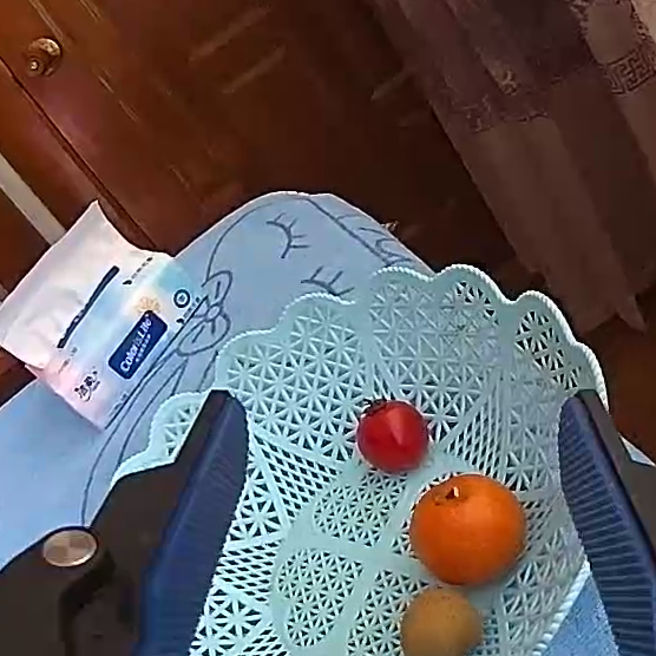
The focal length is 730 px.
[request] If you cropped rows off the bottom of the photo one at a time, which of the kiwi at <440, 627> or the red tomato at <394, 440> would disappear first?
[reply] the kiwi
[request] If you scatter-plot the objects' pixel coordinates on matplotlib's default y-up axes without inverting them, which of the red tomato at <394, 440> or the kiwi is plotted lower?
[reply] the red tomato
